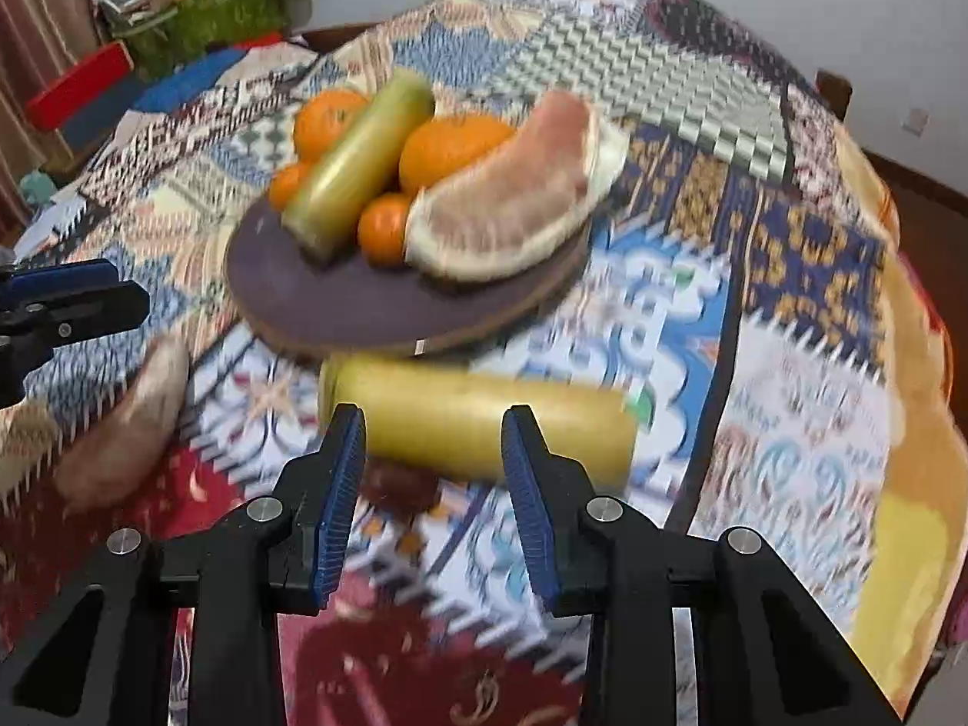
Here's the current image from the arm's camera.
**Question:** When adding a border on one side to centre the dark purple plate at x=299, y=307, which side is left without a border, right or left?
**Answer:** Right.

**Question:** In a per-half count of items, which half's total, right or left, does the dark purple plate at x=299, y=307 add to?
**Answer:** Left.

